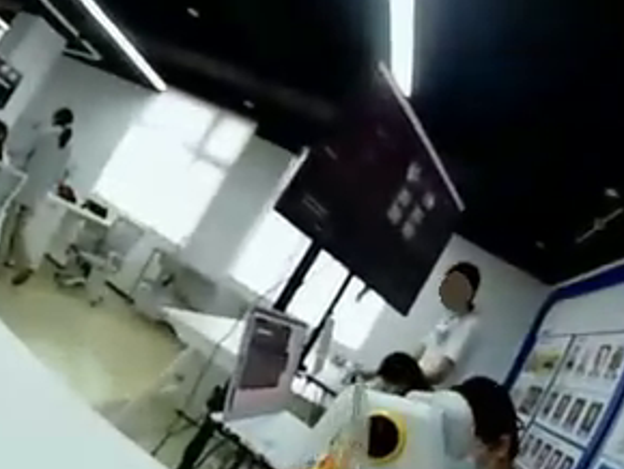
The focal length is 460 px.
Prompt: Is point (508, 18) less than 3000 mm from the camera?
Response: yes

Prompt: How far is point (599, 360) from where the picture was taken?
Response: It's roughly 242.0 cm from the lens.

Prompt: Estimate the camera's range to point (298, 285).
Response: Somewhere near 104.5 cm.

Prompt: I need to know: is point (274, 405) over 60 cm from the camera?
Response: yes

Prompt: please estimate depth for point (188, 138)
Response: It's roughly 541.6 cm from the lens.

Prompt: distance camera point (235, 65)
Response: That's 438.0 cm.

